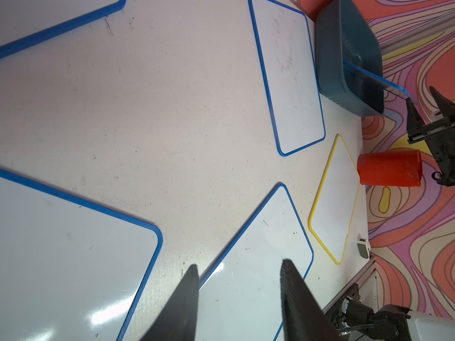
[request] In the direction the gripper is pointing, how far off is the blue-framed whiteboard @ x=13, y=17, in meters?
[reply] approximately 0.139 m
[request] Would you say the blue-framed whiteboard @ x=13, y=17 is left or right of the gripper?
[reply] left
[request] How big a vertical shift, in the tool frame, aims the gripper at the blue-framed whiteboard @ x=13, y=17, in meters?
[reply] up 0.123 m
